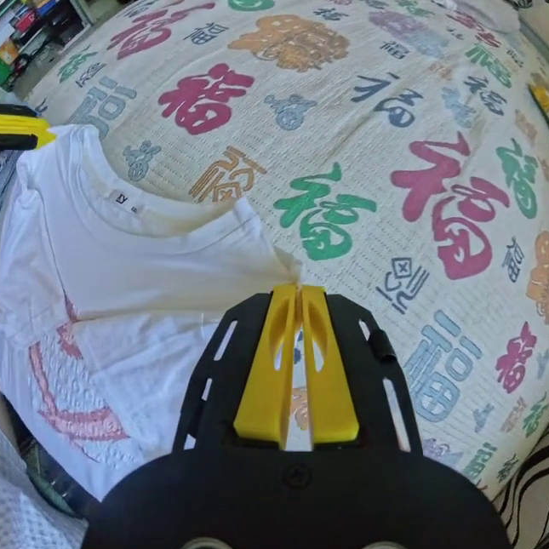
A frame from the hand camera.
pixel 326,387 camera range (millimetres):
66
depth at pixel 306,169 (millimetres):
240
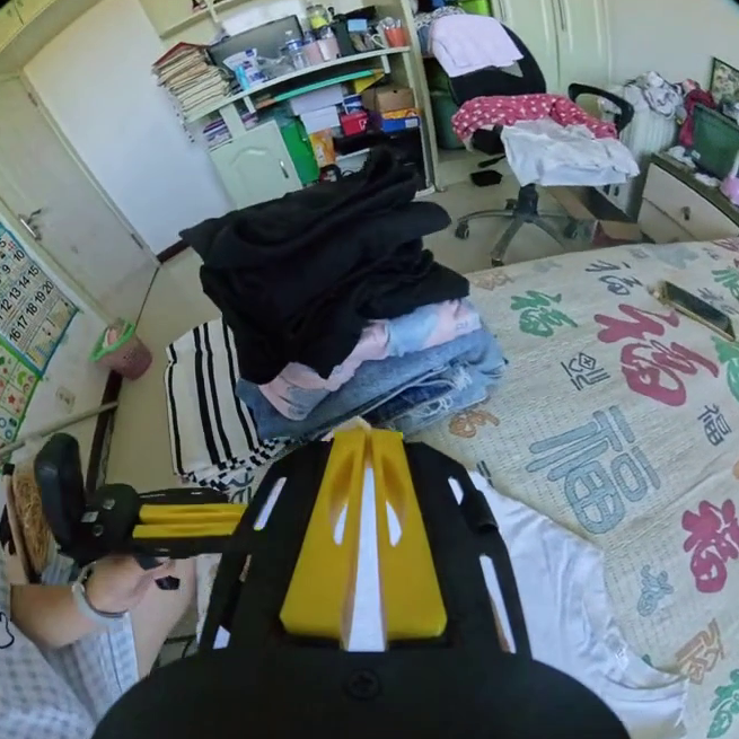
pixel 376,212 camera range (millimetres):
220
depth at pixel 550,575 (millimetres):
228
